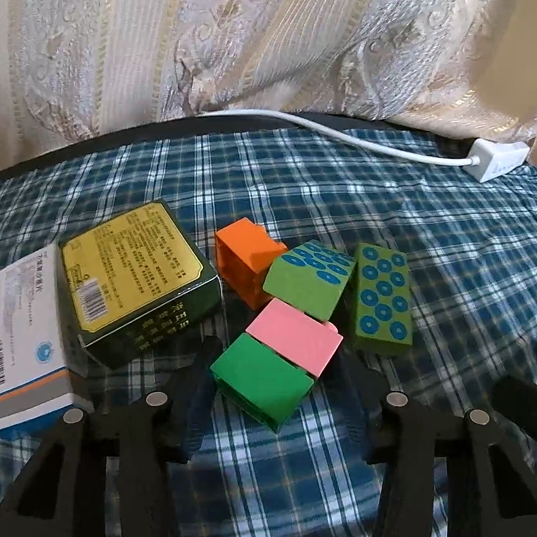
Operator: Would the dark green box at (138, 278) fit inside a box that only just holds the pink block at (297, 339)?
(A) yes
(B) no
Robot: B
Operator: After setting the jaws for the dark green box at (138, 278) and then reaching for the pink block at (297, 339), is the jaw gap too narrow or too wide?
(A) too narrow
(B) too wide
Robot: B
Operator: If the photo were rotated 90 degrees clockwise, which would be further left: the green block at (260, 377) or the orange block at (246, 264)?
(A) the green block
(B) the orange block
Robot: A
